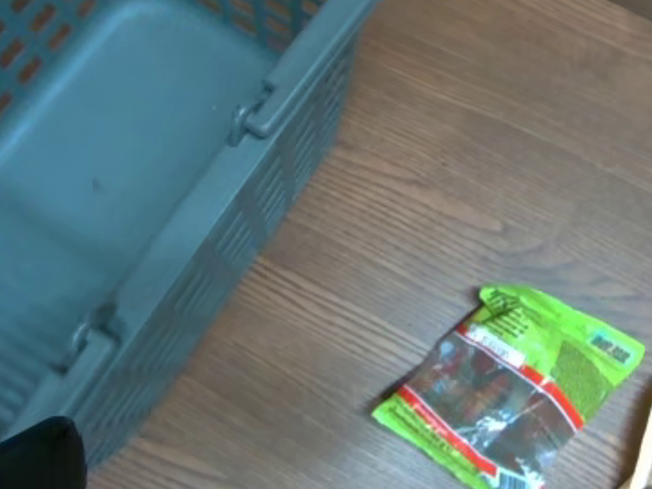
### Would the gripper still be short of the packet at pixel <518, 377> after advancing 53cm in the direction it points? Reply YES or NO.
NO

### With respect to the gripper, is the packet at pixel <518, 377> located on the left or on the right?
right

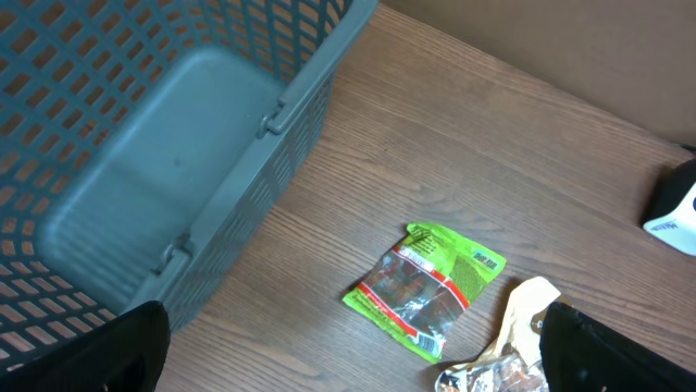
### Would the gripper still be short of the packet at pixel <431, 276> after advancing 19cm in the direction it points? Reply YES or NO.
YES

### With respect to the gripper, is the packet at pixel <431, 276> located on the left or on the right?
right

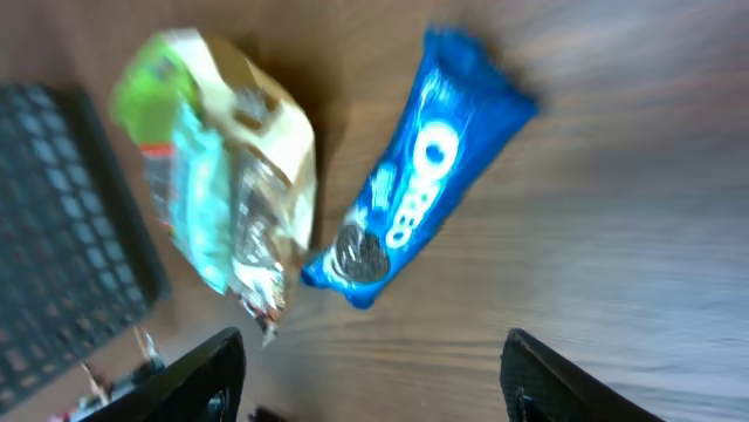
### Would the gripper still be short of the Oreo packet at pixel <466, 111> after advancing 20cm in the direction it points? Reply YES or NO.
NO

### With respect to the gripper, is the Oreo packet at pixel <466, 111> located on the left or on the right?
right

